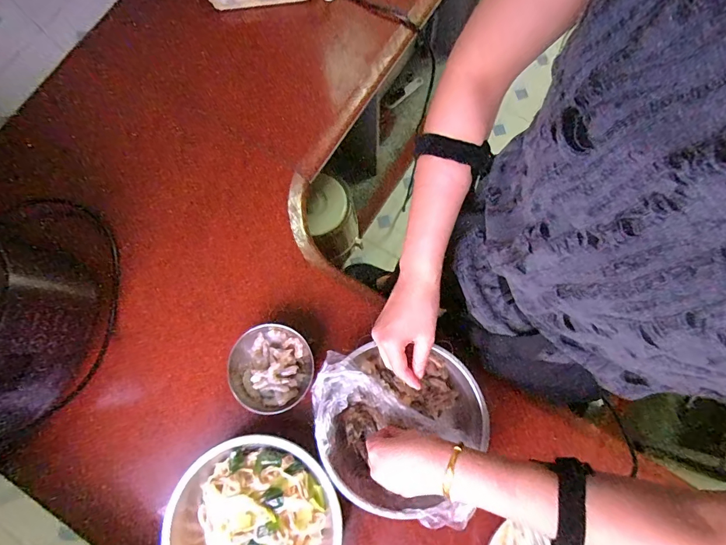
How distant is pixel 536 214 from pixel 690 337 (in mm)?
121

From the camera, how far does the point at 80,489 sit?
54.0 cm

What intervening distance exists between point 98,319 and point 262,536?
379 millimetres

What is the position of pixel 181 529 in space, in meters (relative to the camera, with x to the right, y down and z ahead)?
(-0.234, 0.332, 0.503)

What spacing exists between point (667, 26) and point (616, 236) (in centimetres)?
9.9

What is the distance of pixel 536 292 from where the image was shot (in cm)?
30.7

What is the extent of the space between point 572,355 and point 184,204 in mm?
577

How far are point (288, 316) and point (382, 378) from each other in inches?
7.07

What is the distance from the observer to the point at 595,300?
24.3 centimetres

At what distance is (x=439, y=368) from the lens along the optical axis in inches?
19.96

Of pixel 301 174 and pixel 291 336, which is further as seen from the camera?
pixel 301 174

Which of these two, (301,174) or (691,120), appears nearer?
(691,120)

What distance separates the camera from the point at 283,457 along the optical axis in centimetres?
49.5

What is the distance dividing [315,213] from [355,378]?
0.631 metres

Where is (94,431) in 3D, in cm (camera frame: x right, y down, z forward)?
(-37.9, 22.5, 55.3)

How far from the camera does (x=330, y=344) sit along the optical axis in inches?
23.54

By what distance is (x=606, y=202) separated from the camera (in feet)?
0.699

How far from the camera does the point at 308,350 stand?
1.807ft

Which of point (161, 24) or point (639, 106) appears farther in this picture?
point (161, 24)

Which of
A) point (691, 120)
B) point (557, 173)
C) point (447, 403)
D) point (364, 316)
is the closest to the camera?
point (691, 120)

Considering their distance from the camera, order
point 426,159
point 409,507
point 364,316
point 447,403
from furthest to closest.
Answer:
point 364,316, point 447,403, point 409,507, point 426,159

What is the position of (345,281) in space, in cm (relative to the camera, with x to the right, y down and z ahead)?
(-2.7, 1.5, 61.1)

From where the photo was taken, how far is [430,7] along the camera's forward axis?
2.397 feet
